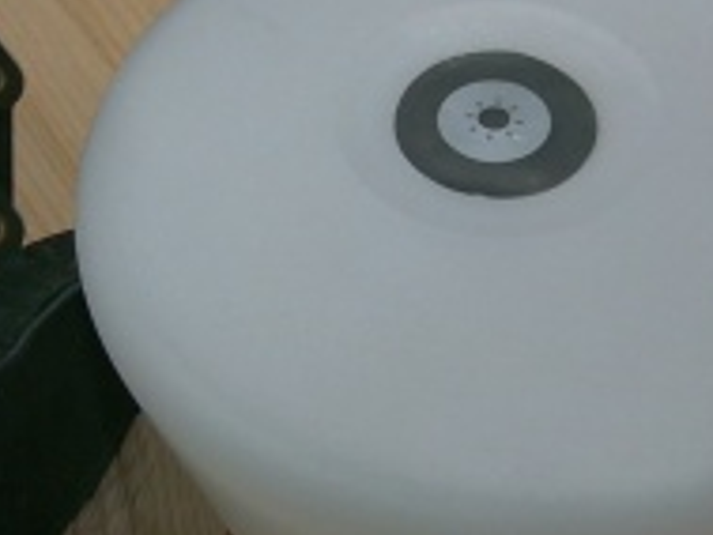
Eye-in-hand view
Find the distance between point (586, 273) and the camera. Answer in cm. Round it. 6cm
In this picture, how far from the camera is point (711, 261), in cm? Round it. 6cm
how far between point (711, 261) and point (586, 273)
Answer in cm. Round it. 1cm
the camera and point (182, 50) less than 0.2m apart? yes
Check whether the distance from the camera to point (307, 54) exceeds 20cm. no
